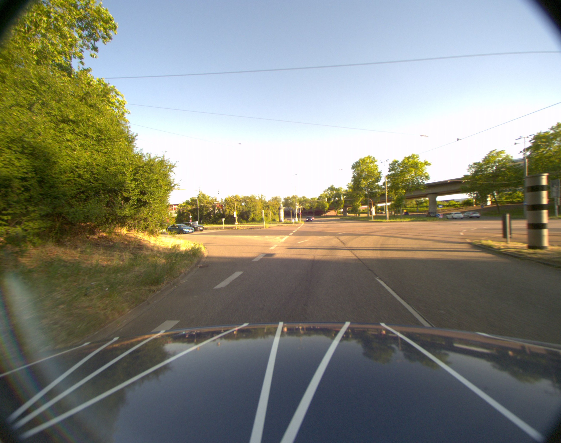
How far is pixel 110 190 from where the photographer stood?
21.6 ft

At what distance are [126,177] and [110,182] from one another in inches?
24.5

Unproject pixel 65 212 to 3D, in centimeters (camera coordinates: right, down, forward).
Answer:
(-661, -35, 603)

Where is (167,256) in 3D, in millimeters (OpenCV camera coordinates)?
(-4910, 1388, 8483)

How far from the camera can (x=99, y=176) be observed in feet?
20.1

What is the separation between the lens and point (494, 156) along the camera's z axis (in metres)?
49.9

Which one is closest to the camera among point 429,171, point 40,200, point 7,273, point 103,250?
point 7,273

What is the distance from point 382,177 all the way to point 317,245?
5011 centimetres

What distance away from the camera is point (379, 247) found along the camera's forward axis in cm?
944

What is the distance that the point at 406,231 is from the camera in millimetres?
16120

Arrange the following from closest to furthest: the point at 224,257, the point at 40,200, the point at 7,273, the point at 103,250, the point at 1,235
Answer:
the point at 7,273 → the point at 1,235 → the point at 40,200 → the point at 103,250 → the point at 224,257

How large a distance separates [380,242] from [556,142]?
5608cm

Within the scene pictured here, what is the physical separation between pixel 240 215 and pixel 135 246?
7000cm

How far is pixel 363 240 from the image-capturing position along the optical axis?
1217cm

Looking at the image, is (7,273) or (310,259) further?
(310,259)

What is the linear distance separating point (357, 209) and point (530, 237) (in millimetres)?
66533

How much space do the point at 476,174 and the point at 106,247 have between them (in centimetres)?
7527

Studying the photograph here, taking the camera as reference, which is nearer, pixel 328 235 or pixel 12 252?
pixel 12 252

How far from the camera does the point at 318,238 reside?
14.6 meters

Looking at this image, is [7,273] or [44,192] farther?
[44,192]

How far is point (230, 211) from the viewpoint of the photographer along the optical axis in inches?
3104

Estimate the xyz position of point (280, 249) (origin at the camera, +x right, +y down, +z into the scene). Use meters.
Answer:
(-0.06, 1.43, 11.11)

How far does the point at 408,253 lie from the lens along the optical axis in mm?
7834
